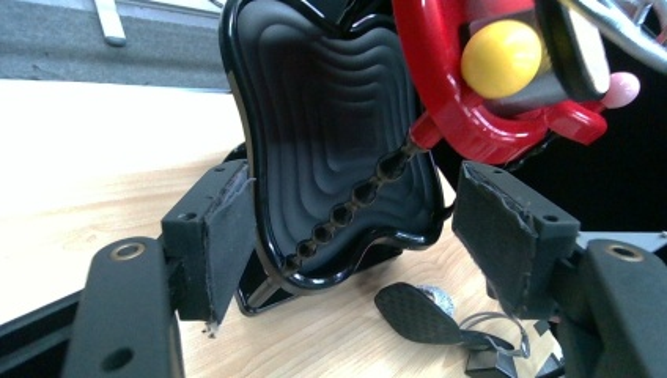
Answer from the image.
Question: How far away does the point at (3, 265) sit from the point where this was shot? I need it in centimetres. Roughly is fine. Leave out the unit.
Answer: 29

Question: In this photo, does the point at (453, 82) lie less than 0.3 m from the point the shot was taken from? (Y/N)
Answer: Y

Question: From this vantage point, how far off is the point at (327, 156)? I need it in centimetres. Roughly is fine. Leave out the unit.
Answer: 36

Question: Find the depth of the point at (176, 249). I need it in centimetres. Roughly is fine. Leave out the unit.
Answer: 7

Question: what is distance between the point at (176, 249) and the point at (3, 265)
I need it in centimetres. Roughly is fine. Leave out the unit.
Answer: 34

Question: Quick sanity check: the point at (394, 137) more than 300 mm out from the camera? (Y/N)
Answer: Y

